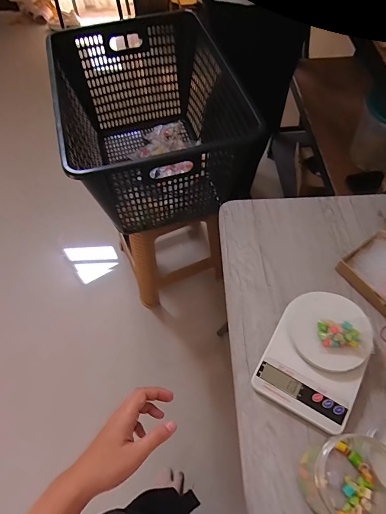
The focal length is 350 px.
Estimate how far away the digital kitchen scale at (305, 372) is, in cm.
49.0
